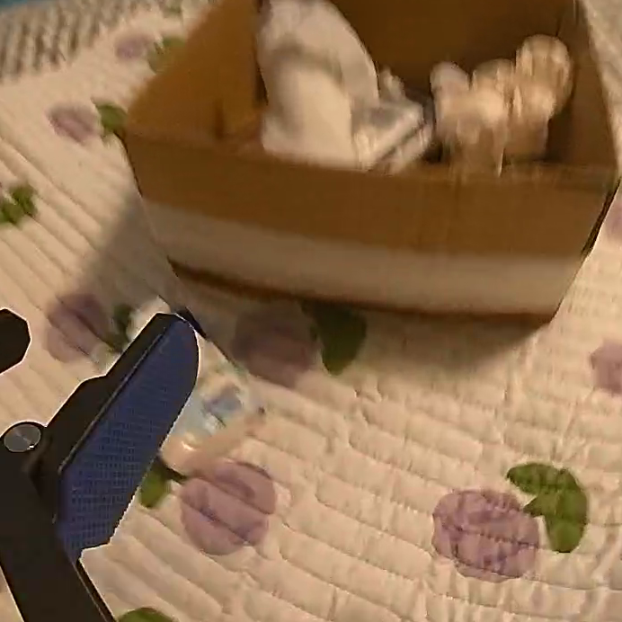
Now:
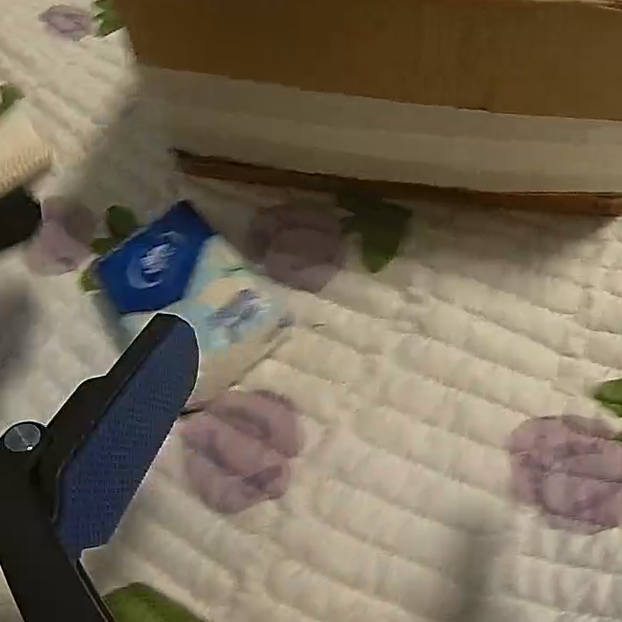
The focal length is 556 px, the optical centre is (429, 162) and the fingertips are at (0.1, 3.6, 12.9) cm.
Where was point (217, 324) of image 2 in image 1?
[207, 412]
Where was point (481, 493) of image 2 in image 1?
[411, 546]
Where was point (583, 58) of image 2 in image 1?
[501, 220]
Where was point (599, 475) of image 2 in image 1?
[506, 537]
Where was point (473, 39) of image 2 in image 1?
[414, 205]
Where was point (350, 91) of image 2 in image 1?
[316, 236]
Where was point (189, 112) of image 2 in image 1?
[185, 239]
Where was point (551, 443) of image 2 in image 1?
[469, 511]
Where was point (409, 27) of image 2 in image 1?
[362, 196]
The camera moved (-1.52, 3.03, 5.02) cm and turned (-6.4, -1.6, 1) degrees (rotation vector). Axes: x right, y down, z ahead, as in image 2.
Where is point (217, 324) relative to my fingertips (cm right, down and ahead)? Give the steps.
In image 1: (207, 412)
Lens distortion: too large to triangulate
Depth ~ 17.4 cm
Right of the camera ~ -7.2 cm
Down from the camera ~ 5.5 cm
From the fingertips = (right, down, depth) - fingertips = (-7.2, 5.5, 17.4) - (0.1, 3.6, 12.9) = (-7.3, 1.9, 4.5) cm
Between the fingers? no
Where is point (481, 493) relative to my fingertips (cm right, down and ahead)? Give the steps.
In image 1: (411, 546)
Lens distortion: too large to triangulate
Depth ~ 15.1 cm
Right of the camera ~ 1.6 cm
Down from the camera ~ 10.3 cm
From the fingertips = (right, down, depth) - fingertips = (1.6, 10.3, 15.1) - (0.1, 3.6, 12.9) = (1.5, 6.7, 2.2) cm
Between the fingers? no
